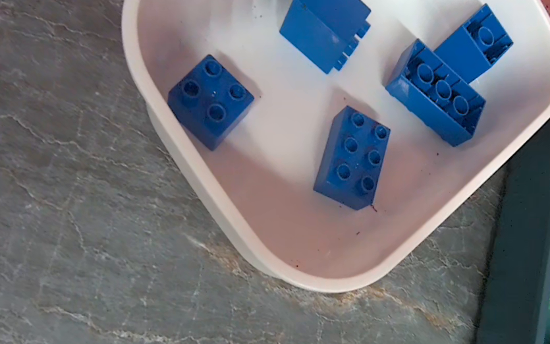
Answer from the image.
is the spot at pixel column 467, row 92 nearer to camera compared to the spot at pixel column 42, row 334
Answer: No
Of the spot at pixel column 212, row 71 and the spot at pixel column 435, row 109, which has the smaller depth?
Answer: The spot at pixel column 212, row 71
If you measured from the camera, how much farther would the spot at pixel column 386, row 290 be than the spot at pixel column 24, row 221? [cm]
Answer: Roughly 4.0 centimetres
